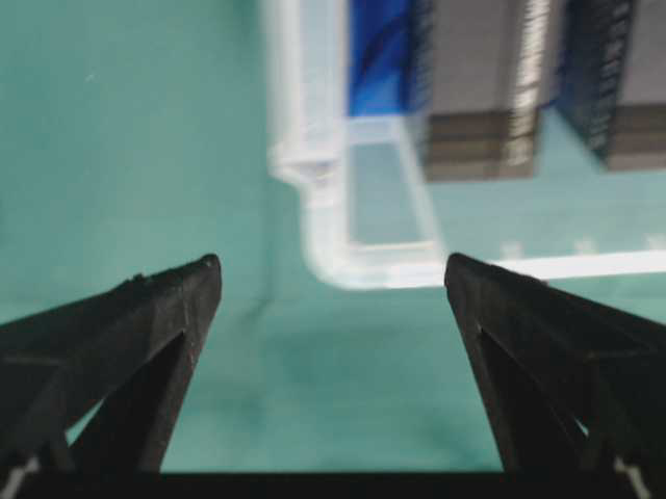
The distance from the camera to the spot at pixel (148, 305) is 12.3 cm.
The actual distance between the spot at pixel (218, 110) and the spot at pixel (545, 168) is close to 19.2 cm.
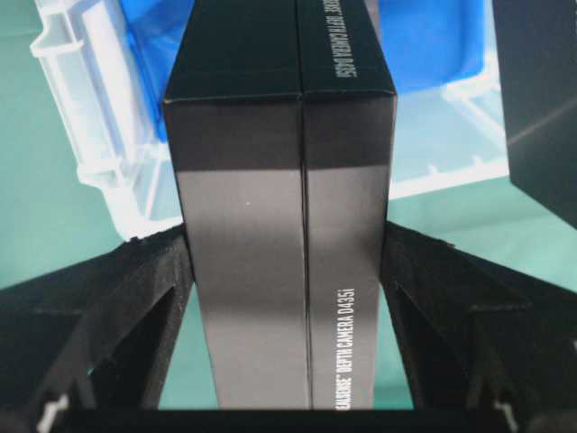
The distance from the camera to the spot at pixel (403, 189) is 39.1 cm.
The actual distance between the spot at pixel (306, 107) and the spot at pixel (344, 256) is close to 4.5 cm.
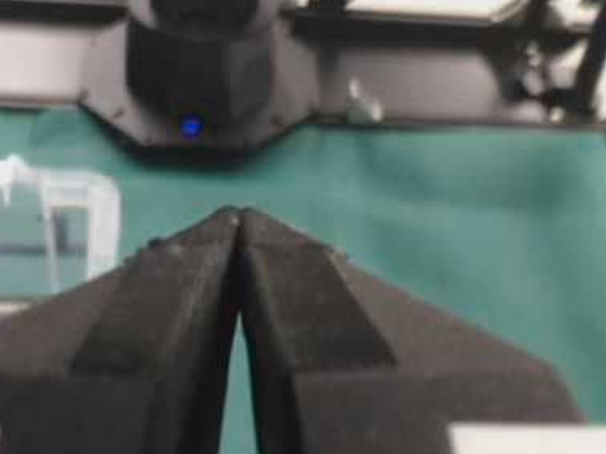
The distance from the camera to the spot at pixel (36, 214) is 56.0 cm.
The actual distance between the spot at pixel (458, 179) and the spot at pixel (36, 214) is close to 38.6 cm.
